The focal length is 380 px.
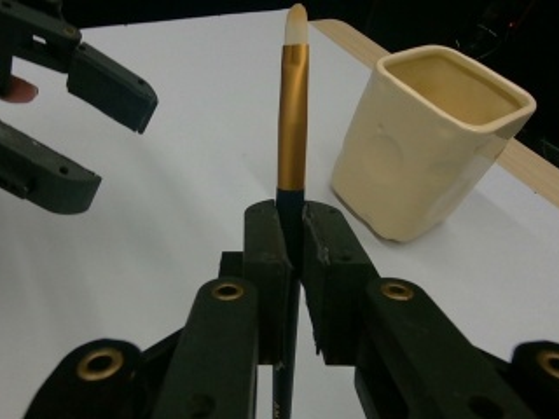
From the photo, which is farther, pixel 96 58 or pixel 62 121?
pixel 62 121

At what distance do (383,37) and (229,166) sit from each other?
1547 millimetres

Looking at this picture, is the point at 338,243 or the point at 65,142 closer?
the point at 338,243

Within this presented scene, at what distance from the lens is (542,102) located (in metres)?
1.64

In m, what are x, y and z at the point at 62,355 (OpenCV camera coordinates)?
(-0.114, 0.077, 0.192)

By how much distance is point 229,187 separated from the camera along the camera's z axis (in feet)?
0.96

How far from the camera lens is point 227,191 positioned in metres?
0.29

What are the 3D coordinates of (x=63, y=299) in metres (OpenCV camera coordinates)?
(-0.125, 0.052, 0.211)

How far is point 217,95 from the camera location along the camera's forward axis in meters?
0.38

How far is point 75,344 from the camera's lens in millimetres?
197

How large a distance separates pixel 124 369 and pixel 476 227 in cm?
31.9

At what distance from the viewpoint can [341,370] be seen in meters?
0.22

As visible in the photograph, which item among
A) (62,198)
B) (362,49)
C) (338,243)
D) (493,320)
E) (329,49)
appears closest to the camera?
(338,243)

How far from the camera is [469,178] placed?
0.25m

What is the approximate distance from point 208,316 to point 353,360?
0.110ft

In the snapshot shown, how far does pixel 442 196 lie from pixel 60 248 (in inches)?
9.61

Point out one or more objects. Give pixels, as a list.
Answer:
- thin brush [289, 131]

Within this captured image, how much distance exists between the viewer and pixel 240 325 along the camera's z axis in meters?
0.06
